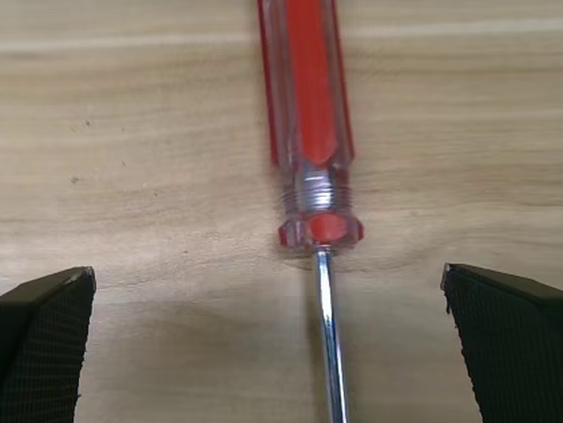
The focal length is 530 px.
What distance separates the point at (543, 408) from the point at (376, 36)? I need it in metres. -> 0.134 m
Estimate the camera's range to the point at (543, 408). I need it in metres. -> 0.075 m
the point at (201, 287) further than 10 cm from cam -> Yes
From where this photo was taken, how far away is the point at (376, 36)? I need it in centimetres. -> 17.9 cm
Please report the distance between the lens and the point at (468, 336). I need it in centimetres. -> 9.8 cm
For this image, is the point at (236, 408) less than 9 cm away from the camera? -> No
